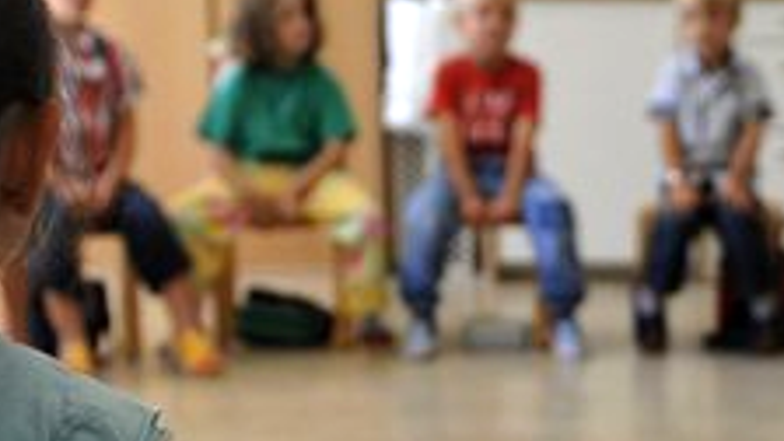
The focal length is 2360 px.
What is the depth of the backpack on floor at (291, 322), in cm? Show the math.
Edge pixels: (236, 314), (334, 327)
True span ≈ 24.3 cm
Span in pixels = sqrt((334 - 236)^2 + (327 - 314)^2) = 99 px
Distance from the camera = focal length * true span / span in pixels = 2360 * 24.3 / 99 = 579.3 cm
